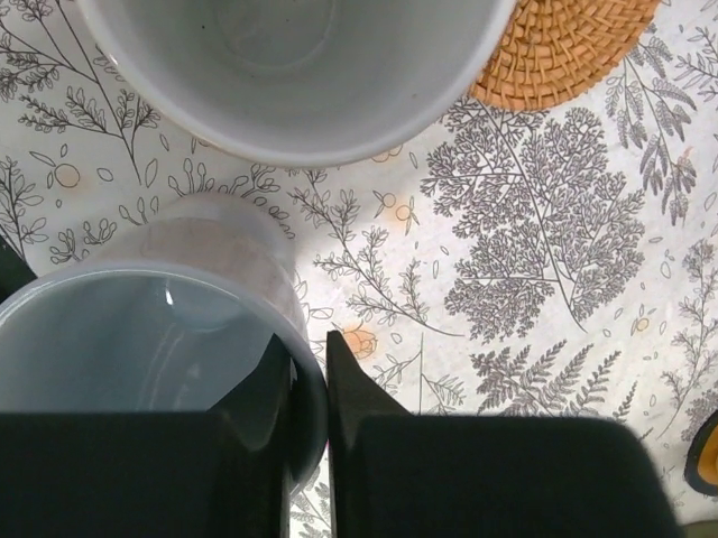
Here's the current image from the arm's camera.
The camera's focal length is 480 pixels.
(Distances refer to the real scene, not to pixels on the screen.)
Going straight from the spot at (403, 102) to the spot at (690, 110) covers 197 mm.
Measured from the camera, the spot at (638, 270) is 259 mm away.
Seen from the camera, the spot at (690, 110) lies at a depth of 230 mm.
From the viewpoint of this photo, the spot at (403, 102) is 98 mm away.
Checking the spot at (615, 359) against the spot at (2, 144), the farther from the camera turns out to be the spot at (615, 359).
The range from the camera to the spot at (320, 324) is 226 mm.
